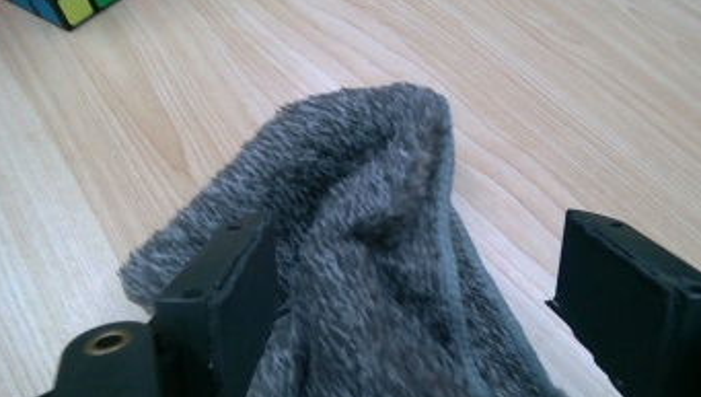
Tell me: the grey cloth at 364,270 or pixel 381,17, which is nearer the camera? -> Should be the grey cloth at 364,270.
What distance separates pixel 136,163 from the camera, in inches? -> It's roughly 7.8 in from the lens.
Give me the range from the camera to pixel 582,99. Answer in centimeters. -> The depth is 23.9 cm.
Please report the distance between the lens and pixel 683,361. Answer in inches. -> Depth: 2.5 in.
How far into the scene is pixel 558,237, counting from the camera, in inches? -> About 7.6 in.
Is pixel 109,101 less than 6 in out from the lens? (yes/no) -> No
